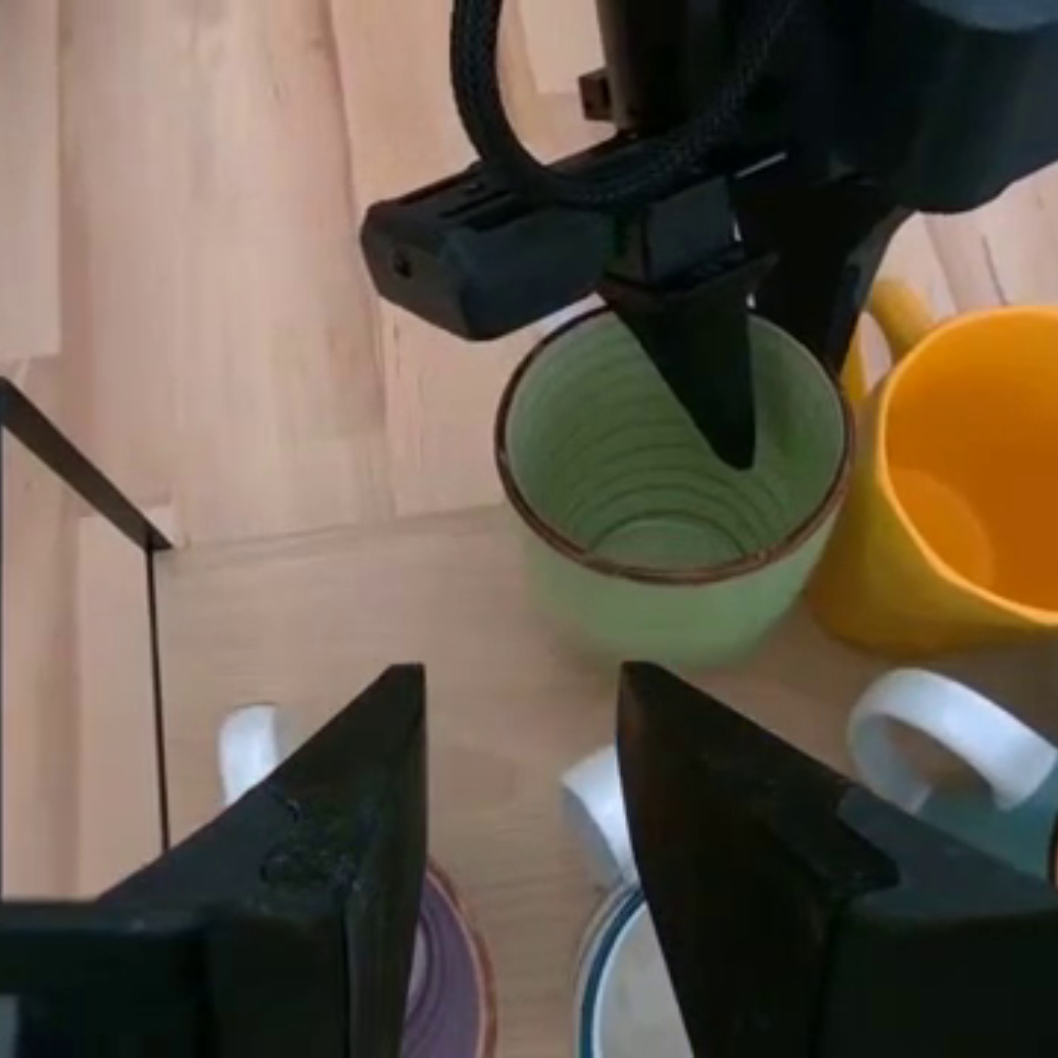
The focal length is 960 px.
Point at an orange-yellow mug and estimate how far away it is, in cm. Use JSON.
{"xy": [1024, 471], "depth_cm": 31.0}
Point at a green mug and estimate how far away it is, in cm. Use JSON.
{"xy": [671, 486], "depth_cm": 30.3}
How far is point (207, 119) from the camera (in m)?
0.461
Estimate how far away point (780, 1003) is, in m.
0.068
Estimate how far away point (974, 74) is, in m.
0.159
